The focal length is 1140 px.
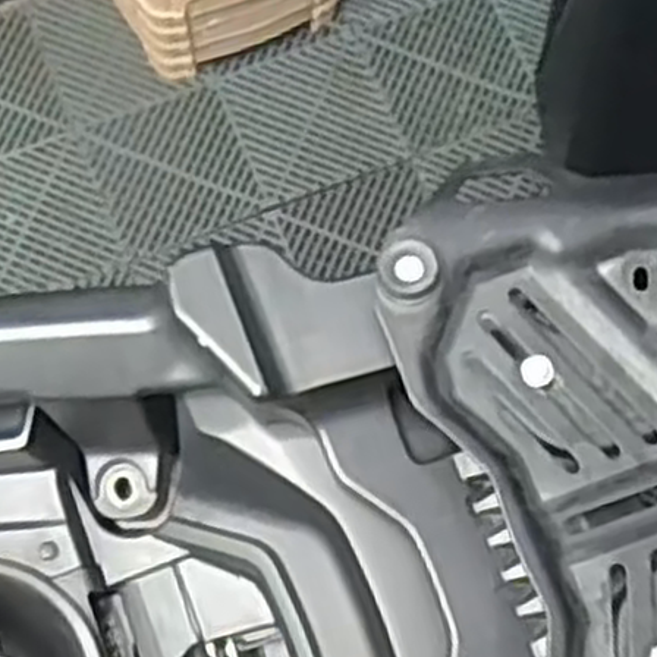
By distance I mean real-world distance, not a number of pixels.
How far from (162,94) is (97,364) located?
1.13 metres

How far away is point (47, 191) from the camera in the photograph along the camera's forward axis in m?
1.51

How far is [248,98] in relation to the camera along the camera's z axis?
154.7 cm

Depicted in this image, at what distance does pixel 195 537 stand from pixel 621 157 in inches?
32.05

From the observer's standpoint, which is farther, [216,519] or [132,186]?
[132,186]

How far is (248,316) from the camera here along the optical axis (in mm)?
466

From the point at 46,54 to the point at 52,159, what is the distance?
15.6 centimetres

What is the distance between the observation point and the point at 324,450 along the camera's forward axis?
478 mm

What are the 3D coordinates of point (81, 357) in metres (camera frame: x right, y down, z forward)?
(-0.107, 0.012, 0.483)

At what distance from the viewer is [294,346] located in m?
0.47

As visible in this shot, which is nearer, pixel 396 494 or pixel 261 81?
pixel 396 494

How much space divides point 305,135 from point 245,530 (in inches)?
42.52

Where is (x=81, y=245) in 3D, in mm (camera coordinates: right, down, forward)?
(-328, -109, 1493)

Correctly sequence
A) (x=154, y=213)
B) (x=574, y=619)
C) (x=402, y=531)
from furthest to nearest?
1. (x=154, y=213)
2. (x=402, y=531)
3. (x=574, y=619)

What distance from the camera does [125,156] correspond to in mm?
1527

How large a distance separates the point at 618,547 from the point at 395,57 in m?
1.22

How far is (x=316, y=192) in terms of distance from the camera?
4.948 ft

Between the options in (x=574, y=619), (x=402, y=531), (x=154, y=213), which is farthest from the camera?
(x=154, y=213)

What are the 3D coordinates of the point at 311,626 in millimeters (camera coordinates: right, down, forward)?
(-8, 131, 491)

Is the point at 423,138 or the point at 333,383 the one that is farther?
the point at 423,138

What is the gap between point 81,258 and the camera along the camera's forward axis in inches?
58.54

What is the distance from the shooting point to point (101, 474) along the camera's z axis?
1.759 ft

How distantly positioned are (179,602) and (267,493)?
73mm
